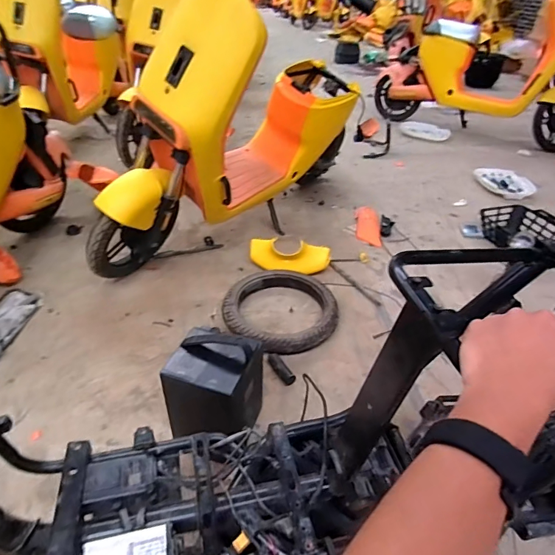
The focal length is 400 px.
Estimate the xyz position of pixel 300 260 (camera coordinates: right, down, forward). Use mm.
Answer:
(81, -59, 1412)

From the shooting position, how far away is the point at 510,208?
6.016 feet

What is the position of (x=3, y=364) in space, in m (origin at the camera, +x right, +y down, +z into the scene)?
(-0.750, 0.237, 1.088)

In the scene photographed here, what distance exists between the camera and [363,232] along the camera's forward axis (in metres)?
1.710

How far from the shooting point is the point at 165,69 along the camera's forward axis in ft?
3.394

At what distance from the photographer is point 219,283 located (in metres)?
1.424

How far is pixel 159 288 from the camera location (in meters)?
1.393

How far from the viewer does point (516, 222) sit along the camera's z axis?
6.087 ft

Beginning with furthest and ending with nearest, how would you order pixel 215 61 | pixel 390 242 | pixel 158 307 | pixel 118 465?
pixel 390 242 → pixel 158 307 → pixel 215 61 → pixel 118 465

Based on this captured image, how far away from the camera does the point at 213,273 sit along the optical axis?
57.96 inches

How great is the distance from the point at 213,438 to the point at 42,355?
2.501 ft

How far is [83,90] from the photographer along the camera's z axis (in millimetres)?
2436

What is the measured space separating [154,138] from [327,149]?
34.17 inches

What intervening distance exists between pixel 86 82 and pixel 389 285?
2.209 m

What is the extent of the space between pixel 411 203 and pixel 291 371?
1.280 m

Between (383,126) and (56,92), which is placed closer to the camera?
(56,92)

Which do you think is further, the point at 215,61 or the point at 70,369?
the point at 70,369

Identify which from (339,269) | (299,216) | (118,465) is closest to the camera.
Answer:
(118,465)

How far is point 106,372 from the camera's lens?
1.101 metres

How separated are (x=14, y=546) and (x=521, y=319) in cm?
60.8

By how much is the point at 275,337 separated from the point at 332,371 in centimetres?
18.9

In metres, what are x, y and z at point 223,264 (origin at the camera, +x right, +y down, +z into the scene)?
(-0.207, -0.050, 1.514)

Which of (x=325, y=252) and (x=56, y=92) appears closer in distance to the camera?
(x=325, y=252)
